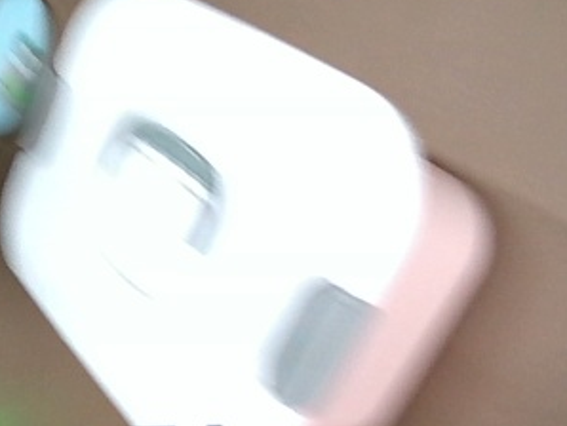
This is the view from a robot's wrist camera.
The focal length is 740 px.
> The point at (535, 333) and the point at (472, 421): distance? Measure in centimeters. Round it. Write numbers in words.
Seven centimetres.
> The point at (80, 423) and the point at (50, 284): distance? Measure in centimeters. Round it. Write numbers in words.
Twenty-six centimetres.
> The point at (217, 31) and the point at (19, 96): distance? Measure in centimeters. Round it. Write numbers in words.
Fifty-two centimetres.
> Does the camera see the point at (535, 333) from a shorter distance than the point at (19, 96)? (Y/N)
Y.
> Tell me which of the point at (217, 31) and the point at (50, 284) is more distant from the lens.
The point at (50, 284).
